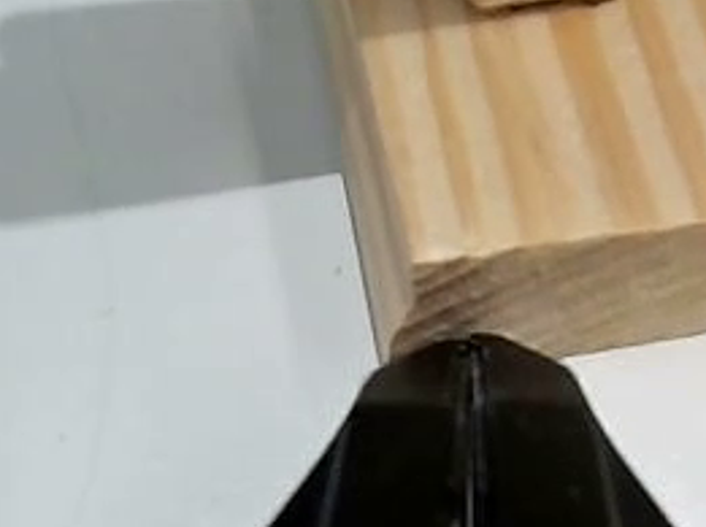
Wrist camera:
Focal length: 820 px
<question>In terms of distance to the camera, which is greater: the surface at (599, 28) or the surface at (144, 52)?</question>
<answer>The surface at (144, 52)</answer>
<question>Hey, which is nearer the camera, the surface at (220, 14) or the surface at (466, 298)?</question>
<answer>The surface at (466, 298)</answer>
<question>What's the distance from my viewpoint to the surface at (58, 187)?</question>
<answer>0.120 m</answer>
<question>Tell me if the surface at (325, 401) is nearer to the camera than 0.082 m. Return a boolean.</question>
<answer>False</answer>
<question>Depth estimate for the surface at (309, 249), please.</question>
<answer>0.116 m</answer>
